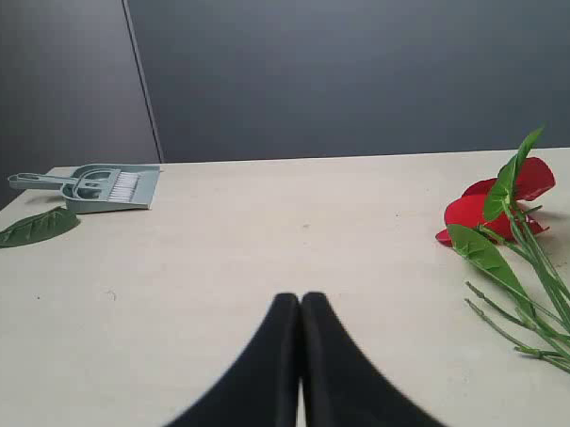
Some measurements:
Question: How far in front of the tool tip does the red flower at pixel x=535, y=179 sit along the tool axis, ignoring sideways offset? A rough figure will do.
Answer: 14 inches

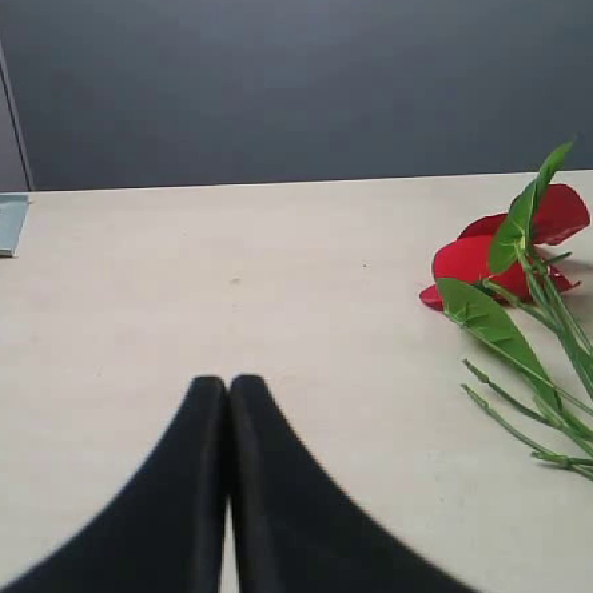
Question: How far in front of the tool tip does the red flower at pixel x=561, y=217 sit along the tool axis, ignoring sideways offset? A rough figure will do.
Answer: 14 inches

